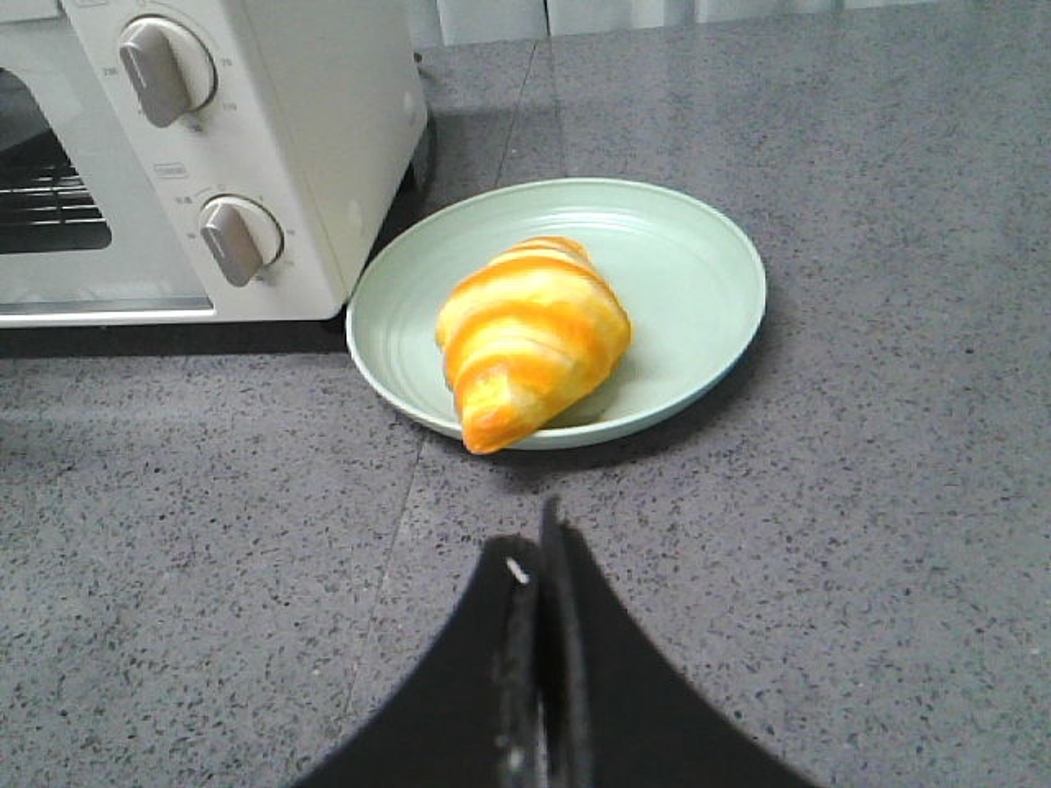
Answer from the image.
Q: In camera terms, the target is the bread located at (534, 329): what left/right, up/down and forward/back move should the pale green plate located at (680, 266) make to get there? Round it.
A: 8 cm to the left, 4 cm down and 10 cm back
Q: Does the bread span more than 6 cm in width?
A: yes
